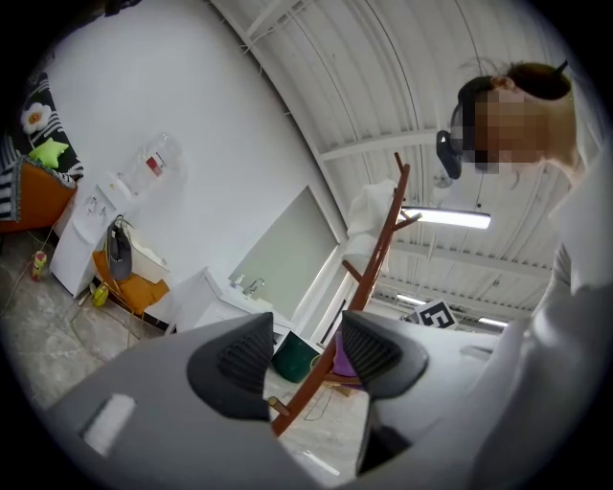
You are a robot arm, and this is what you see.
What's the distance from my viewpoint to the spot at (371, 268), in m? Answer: Estimated at 0.315 meters.
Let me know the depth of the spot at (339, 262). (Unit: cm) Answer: About 291.0 centimeters.
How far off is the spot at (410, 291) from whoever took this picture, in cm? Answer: The camera is 314.8 centimeters from the spot at (410, 291).
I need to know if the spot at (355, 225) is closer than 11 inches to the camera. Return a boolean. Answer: false
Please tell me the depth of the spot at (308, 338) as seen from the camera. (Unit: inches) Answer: 104.2 inches from the camera.
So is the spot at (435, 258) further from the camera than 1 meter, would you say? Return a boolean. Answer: true
